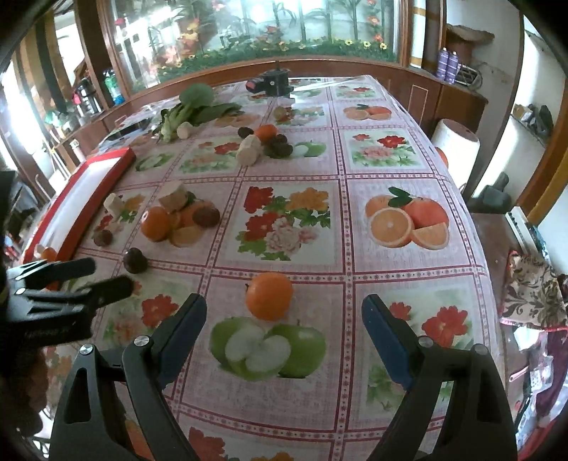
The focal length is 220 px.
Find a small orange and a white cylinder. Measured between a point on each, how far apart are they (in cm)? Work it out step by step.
Small orange: pixel (269, 296), depth ~ 13.6 cm
White cylinder: pixel (456, 141), depth ~ 70.6 cm
Difference in the image plane ~ 95.7 cm
Depth difference = 70.6 - 13.6 = 57.0 cm
Total distance = sqrt(difference in the image plane**2 + depth difference**2) = sqrt(95.7**2 + 57.0**2) = 111.4 cm
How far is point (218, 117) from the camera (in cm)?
37.6
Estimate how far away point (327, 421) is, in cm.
10.3
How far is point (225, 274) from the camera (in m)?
0.181
